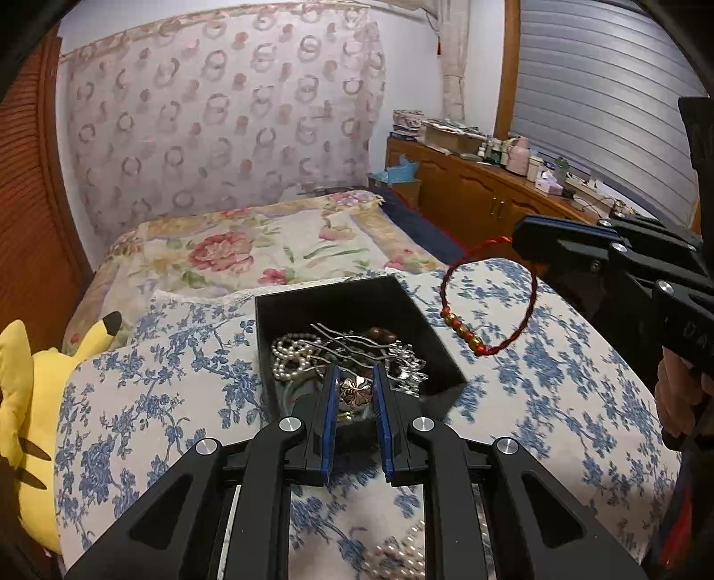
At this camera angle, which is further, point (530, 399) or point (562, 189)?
point (562, 189)

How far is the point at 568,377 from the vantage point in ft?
0.77

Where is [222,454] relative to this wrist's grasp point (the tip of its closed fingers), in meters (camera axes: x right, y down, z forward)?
(-0.038, 0.008, -0.067)

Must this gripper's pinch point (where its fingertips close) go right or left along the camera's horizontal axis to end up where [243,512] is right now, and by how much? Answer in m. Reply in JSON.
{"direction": "left", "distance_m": 0.026}

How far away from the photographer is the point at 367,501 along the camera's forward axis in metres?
0.15

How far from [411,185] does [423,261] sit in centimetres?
107.8

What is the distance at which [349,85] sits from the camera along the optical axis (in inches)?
59.21

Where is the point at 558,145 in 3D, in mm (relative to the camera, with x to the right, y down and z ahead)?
(1268, -998, 1156)

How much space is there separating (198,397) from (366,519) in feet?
0.55

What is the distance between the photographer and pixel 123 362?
21.2 cm

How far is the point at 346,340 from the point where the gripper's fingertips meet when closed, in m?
0.11

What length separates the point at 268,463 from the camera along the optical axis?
0.06 metres

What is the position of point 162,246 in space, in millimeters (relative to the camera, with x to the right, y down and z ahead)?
(-789, -234, 893)

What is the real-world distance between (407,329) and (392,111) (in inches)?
88.32

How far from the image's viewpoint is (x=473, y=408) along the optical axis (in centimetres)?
21.3

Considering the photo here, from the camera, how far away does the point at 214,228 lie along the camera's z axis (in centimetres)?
103.8

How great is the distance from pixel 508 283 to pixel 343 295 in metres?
0.27

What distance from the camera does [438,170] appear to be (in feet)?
5.22

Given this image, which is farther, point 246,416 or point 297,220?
point 297,220

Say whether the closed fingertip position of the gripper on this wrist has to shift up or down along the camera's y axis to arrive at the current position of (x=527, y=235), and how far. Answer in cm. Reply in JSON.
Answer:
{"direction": "up", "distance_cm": 6.4}

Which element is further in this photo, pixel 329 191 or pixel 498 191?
pixel 329 191

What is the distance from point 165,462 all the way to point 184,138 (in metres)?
1.91

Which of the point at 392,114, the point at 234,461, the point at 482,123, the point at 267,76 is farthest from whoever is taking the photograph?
the point at 392,114

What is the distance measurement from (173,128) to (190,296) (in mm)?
1391

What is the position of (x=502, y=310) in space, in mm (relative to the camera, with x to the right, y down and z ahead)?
(187, 8, 316)

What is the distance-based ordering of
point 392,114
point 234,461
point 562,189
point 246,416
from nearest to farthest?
point 234,461 < point 246,416 < point 562,189 < point 392,114

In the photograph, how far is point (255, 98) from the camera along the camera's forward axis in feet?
4.39
